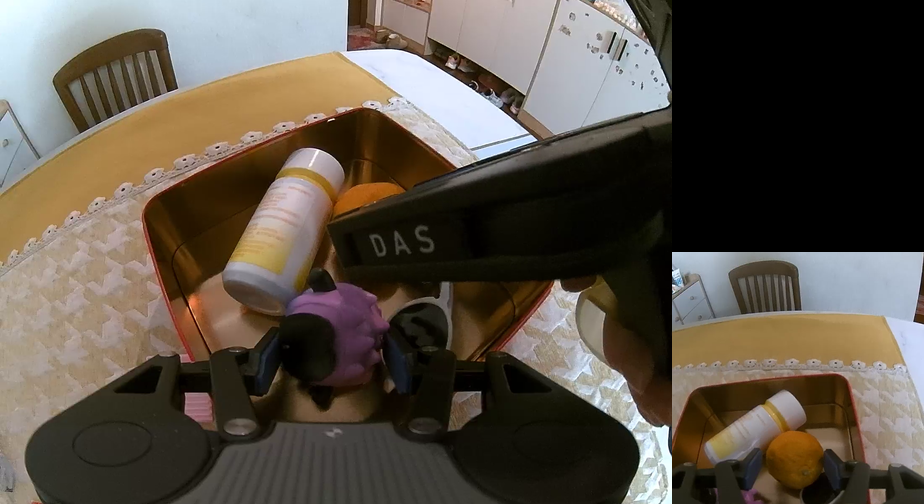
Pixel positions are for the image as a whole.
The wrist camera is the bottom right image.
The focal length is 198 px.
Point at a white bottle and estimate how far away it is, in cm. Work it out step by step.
Location: (755, 427)
Edge pixels: (709, 461), (799, 403)
Apparent size = √((799 − 709)² + (461 − 403)²) = 107 px
Actual size ≈ 10.5 cm
Distance from the camera = focal length × actual size ÷ apparent size = 198 × 10.5 ÷ 107 = 19.4 cm
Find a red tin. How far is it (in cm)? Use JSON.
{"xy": [839, 396], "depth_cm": 21.4}
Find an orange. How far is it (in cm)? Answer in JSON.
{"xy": [795, 459], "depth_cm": 14.5}
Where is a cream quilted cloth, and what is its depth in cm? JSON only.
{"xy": [885, 406], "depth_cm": 23.8}
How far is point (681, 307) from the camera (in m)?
0.818
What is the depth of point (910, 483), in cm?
7.3
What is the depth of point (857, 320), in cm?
36.8
